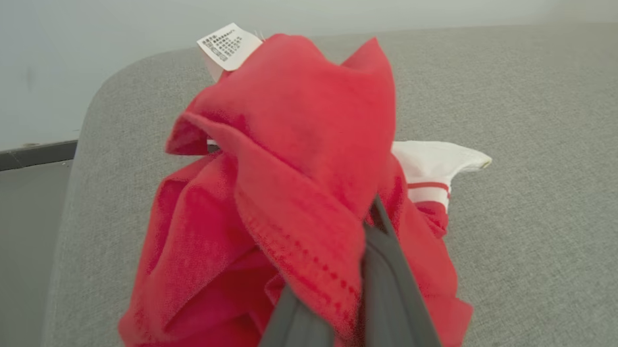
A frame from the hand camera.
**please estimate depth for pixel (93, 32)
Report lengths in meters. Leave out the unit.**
0.54

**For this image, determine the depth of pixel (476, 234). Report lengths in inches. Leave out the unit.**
8

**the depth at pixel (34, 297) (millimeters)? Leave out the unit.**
501

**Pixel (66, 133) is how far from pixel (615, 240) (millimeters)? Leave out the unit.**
816

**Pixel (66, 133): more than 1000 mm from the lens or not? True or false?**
False

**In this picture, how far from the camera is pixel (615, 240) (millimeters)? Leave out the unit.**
190

